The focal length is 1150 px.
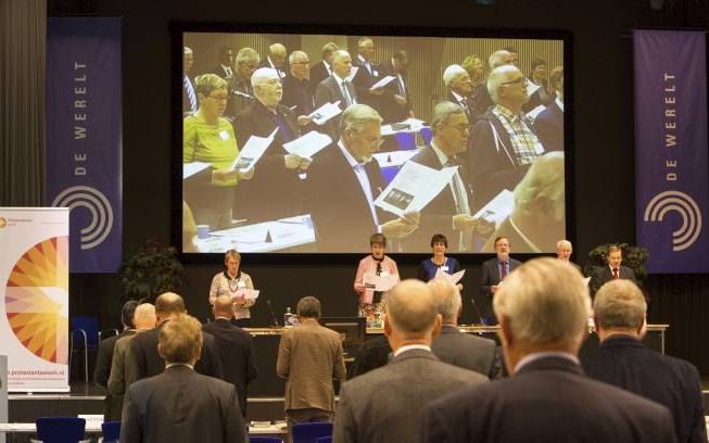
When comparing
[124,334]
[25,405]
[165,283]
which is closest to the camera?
[124,334]

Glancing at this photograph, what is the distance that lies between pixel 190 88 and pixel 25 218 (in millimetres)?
3583

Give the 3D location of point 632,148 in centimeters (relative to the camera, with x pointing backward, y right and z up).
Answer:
(-1505, 364, 96)

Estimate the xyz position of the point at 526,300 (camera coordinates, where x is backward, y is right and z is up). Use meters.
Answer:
(-2.05, 0.31, -0.14)

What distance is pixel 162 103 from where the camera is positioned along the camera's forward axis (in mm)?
14234

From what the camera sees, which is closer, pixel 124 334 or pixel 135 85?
pixel 124 334

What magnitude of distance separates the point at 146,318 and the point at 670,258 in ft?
29.3

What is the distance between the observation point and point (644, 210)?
14.3m

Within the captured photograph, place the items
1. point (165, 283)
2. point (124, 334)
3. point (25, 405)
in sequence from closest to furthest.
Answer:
1. point (124, 334)
2. point (25, 405)
3. point (165, 283)

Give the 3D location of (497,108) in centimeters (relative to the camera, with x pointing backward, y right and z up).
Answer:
(-1441, 180, 142)

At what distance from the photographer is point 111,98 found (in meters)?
13.6

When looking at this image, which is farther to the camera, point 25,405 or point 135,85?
point 135,85

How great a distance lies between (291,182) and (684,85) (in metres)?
5.06

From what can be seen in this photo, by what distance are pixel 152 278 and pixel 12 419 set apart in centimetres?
297

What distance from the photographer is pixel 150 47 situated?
14.2 meters

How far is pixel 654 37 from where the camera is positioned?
14.4 metres

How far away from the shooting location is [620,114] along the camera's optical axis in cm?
1502

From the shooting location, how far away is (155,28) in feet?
46.7

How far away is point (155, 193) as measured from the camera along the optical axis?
14.2 m

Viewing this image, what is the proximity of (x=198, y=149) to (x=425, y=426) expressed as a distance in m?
12.2

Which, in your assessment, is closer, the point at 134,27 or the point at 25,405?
the point at 25,405

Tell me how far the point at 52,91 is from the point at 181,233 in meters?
2.27

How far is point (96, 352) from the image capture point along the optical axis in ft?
44.0
